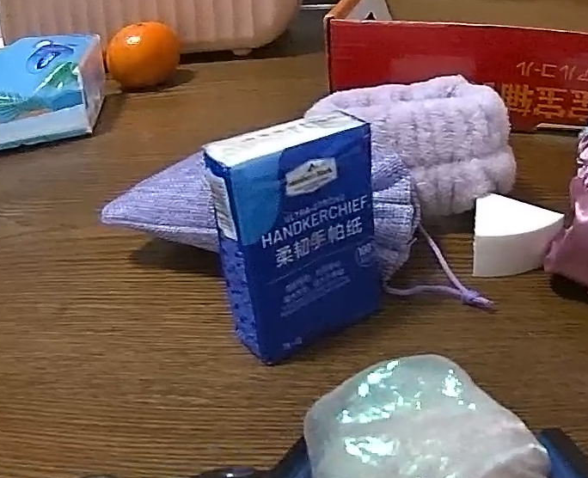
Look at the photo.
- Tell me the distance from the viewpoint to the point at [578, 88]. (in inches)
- 14.2 in
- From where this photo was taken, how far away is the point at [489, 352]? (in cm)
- 21.6 cm
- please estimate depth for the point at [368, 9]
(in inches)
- 19.3 in
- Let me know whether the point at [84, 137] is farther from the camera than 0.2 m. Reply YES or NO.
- YES
